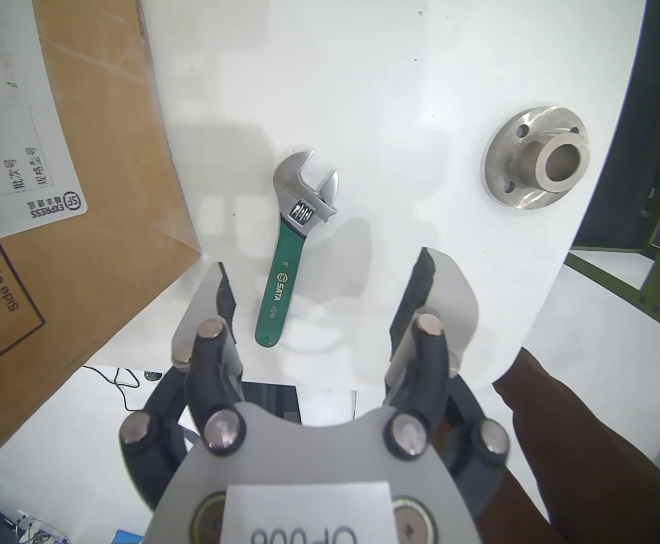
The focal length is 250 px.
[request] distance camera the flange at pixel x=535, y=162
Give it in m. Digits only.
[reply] 0.116
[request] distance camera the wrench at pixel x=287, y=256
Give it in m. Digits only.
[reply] 0.167
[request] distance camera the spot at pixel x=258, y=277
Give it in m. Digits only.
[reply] 0.184
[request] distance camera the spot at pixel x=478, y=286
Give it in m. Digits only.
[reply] 0.173
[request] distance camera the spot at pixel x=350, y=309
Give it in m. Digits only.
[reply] 0.190
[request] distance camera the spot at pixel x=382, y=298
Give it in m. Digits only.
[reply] 0.183
